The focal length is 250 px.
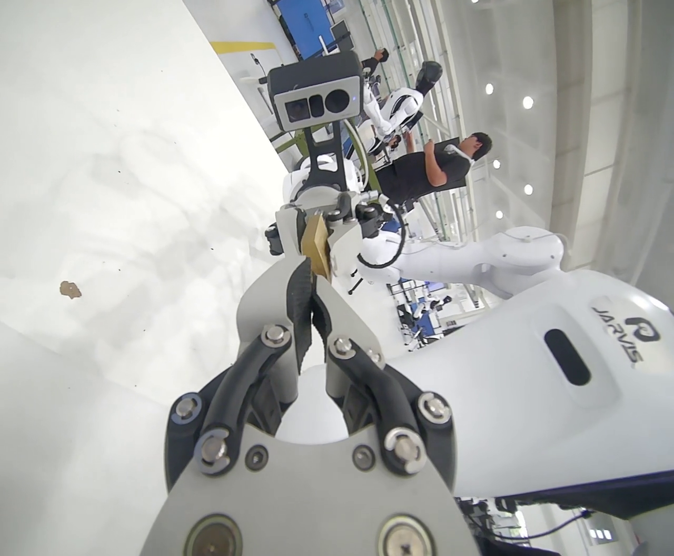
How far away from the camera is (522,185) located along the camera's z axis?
180.49 inches

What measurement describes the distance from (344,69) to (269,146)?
49.5cm

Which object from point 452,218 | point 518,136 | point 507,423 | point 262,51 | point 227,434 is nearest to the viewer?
point 227,434

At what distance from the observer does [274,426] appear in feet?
0.283

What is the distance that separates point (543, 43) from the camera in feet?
10.070

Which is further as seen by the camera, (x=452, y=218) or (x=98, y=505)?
(x=452, y=218)

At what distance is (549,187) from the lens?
421.0 centimetres

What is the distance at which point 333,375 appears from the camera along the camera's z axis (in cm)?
8.9

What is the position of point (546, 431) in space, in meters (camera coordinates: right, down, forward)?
(0.244, 0.161, 0.250)

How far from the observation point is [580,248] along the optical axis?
422.5 cm

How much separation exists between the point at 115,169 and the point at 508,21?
18.522ft

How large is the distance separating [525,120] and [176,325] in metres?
5.850

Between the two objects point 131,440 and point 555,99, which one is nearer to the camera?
point 131,440

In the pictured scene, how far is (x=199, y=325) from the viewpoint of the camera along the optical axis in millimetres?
265

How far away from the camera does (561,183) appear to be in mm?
4072

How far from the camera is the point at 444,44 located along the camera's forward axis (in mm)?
4033

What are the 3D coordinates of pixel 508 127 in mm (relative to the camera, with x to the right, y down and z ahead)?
(3399, -2751, 4258)

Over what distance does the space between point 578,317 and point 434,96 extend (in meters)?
6.008

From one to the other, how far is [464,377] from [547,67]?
208.49 inches

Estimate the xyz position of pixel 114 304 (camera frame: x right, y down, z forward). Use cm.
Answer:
(-16.3, 1.8, 19.5)

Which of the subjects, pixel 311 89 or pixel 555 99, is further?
pixel 555 99

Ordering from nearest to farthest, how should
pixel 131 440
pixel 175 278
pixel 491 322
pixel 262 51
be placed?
pixel 131 440 < pixel 175 278 < pixel 491 322 < pixel 262 51

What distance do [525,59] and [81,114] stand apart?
559.2 centimetres
